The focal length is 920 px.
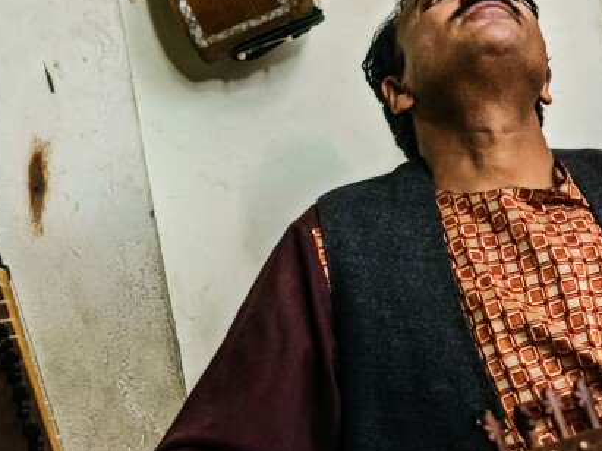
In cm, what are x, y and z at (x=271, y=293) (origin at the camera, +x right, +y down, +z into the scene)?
(-4, 10, 139)

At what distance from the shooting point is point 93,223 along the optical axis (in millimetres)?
1831

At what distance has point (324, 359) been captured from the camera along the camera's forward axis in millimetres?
1330

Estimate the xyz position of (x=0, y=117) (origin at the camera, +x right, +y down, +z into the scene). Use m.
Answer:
(-0.58, -0.21, 1.86)

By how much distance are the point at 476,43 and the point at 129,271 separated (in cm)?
79

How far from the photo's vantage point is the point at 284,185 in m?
2.23

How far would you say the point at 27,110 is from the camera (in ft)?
6.18

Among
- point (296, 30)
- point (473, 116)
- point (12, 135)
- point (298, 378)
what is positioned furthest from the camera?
point (296, 30)

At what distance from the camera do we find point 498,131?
61.9 inches

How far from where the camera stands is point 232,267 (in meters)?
2.13

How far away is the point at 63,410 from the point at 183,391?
0.70ft

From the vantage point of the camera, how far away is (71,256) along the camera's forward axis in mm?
1800

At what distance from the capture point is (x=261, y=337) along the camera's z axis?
1.34 m

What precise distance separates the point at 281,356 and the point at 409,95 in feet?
2.11

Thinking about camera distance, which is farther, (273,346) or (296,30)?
(296,30)

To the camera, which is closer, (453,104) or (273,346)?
(273,346)

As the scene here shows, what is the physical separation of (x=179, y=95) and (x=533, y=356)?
1269 millimetres

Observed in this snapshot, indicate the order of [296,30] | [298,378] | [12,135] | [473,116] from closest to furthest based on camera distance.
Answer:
[298,378] < [473,116] < [12,135] < [296,30]

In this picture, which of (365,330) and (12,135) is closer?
(365,330)

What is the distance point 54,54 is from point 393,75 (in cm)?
70

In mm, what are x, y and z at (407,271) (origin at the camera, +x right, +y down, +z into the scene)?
(161, 68, 1363)

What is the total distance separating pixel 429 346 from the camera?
50.4 inches

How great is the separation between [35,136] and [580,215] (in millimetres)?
1062
